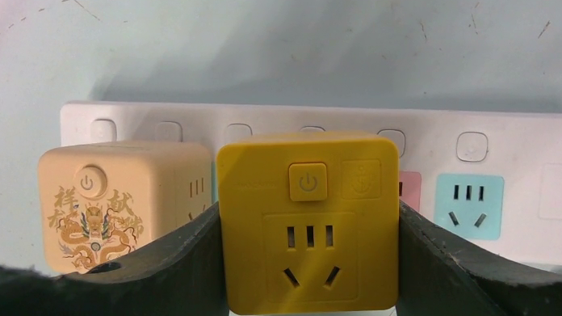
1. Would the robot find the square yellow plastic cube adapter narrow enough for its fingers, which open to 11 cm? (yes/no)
Yes
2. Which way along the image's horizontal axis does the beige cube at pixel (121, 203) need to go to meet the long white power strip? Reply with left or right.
Right
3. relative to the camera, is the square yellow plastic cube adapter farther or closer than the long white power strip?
Closer
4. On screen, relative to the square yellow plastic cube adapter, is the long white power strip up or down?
Up
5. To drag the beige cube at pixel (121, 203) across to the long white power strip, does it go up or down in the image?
Up
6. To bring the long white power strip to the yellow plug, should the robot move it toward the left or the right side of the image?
Left
